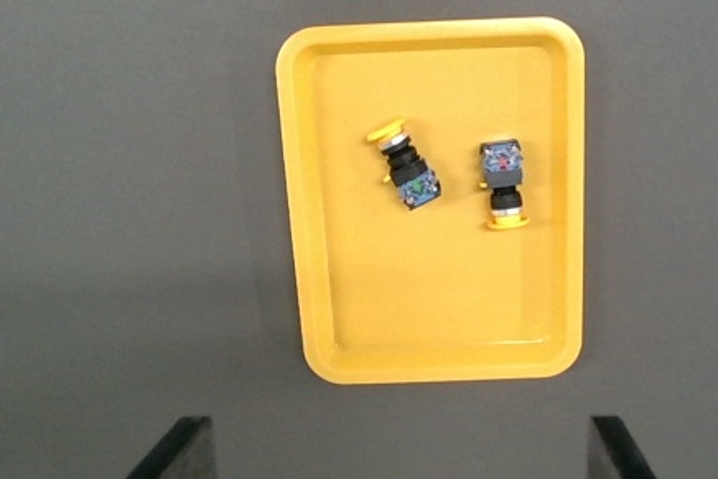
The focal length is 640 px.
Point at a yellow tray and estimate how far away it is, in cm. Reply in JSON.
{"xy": [414, 295], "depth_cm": 62.5}
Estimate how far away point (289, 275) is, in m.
0.62
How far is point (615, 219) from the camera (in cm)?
60.6
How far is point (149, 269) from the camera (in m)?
0.62
